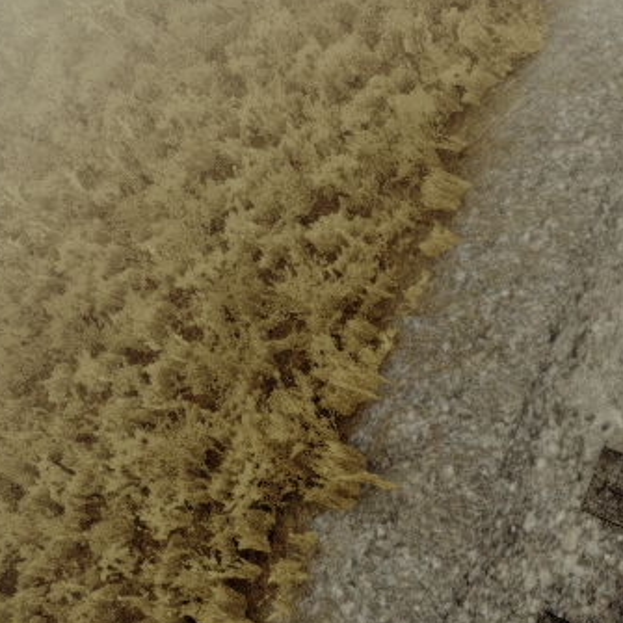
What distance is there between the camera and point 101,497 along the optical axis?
6090mm

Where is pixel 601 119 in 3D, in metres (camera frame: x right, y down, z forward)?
(2.35, -1.55, 4.75)

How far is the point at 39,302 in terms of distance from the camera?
7.56 meters

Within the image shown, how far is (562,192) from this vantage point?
464 centimetres

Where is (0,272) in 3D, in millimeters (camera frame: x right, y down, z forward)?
(-3786, -473, 7434)

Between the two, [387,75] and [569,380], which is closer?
[569,380]

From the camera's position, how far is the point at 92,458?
6016mm

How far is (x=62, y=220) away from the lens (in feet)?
25.7

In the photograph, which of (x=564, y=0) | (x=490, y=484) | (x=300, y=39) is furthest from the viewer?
(x=300, y=39)

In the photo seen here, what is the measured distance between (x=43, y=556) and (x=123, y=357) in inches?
80.3

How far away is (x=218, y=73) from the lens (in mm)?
7906

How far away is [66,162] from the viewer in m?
7.68

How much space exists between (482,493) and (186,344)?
327cm

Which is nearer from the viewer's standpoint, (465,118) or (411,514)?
(411,514)

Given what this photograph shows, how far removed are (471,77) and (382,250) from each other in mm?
1892

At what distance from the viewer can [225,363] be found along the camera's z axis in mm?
5618

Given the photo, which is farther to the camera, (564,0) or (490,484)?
(564,0)

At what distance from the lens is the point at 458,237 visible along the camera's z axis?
5.00 metres

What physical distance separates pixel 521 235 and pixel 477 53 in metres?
2.39

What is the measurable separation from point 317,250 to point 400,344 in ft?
5.62

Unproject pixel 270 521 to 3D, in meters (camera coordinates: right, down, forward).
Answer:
(-0.33, 1.77, 4.99)

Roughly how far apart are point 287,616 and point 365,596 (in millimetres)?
713

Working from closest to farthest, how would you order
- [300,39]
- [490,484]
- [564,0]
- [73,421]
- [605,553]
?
1. [605,553]
2. [490,484]
3. [564,0]
4. [73,421]
5. [300,39]
